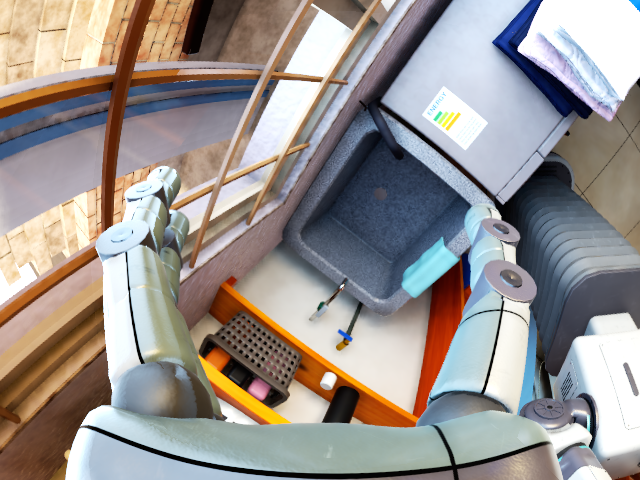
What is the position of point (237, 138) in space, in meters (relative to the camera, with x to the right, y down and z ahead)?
(-0.096, -0.119, 0.318)

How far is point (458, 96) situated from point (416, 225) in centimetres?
53.8

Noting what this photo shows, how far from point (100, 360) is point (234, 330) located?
39.0 cm

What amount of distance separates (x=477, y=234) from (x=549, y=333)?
0.794 m

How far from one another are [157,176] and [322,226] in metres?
1.030

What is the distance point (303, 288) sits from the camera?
1111 millimetres

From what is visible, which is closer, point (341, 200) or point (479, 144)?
point (479, 144)

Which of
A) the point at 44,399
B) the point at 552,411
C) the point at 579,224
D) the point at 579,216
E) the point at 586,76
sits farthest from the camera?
the point at 579,216

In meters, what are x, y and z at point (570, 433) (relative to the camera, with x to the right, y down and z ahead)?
(0.377, 0.291, 0.252)

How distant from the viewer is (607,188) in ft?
3.627

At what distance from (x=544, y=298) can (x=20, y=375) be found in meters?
1.130

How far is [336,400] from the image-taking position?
2.317ft

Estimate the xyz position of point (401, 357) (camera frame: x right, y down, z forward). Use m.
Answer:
(0.337, 0.486, 1.110)

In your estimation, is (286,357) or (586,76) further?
(286,357)

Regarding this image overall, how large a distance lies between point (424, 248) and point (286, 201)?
51.1 centimetres

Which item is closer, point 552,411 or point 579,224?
point 552,411

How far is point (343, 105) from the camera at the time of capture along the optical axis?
1.926 ft

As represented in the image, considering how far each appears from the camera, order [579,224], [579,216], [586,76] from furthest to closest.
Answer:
[579,216] → [579,224] → [586,76]

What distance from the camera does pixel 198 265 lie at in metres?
0.492

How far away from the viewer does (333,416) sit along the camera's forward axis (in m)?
0.658

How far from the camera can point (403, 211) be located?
1066 mm

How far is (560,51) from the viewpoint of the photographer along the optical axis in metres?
0.336

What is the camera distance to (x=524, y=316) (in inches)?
2.56
